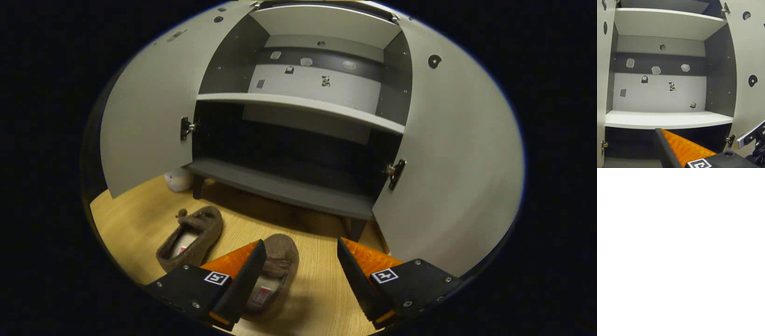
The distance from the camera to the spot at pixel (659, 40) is 694mm.
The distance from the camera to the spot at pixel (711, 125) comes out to 475mm.
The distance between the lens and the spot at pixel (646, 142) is 640mm.
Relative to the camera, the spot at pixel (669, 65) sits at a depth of 713mm.
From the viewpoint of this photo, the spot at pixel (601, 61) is 285mm away.
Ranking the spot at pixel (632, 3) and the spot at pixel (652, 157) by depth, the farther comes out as the spot at pixel (632, 3).
